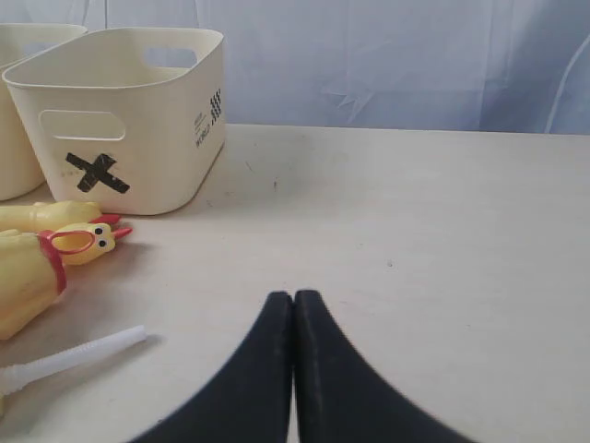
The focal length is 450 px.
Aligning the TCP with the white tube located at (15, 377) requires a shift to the left.
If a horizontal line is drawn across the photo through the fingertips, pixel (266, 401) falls below it.
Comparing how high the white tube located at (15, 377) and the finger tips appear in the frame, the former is lower.
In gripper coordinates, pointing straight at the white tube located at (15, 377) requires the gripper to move down.
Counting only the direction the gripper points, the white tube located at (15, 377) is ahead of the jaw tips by 5.5 in.
